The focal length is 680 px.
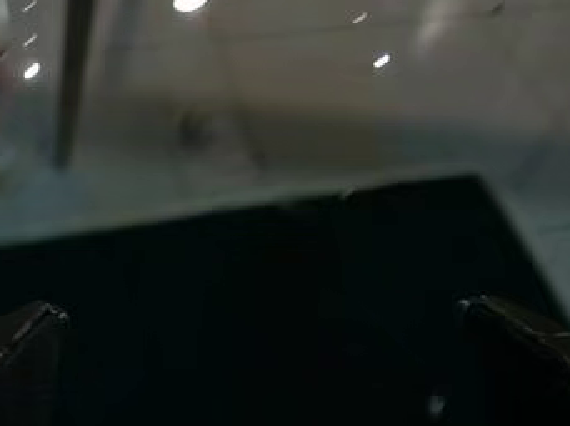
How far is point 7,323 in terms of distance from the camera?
0.308 feet

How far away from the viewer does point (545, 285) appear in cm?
103.9

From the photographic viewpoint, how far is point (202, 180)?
1.10 meters

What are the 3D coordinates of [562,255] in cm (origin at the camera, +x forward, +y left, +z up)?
(108.3, -42.2, -6.6)

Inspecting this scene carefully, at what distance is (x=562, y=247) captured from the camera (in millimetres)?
1093

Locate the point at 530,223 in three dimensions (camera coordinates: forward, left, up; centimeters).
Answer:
(111.5, -38.5, -1.8)

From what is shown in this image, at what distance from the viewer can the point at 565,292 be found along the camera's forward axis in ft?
3.41

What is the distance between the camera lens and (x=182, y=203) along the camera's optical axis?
1.06 m

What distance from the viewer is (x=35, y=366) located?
0.290 ft

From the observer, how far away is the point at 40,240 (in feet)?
3.25

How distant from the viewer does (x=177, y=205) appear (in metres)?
1.06

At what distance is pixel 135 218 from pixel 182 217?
0.07 meters

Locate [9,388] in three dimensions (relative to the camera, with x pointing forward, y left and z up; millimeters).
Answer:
(78, 33, -21)
